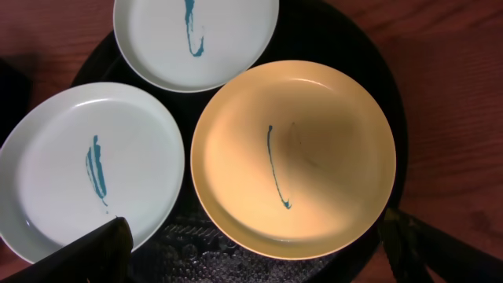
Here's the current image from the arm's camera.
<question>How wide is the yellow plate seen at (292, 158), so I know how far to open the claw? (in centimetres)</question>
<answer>18.2 cm.</answer>
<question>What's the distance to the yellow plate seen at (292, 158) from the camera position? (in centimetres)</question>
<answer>24.6 cm.</answer>
